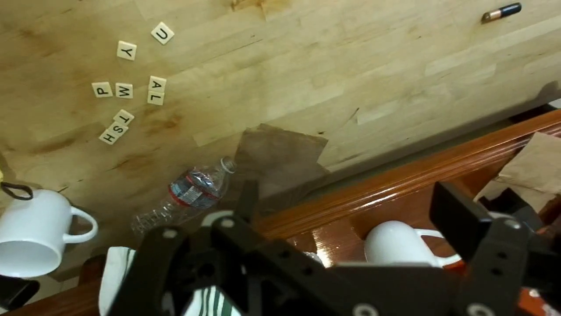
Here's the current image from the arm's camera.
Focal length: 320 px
The spot at pixel (128, 167) has a depth from the camera of 0.48 m.
The plastic bottle at (197, 188) has a depth from the camera of 0.48 m.
The spot at pixel (33, 93) has a depth from the camera of 0.38 m.
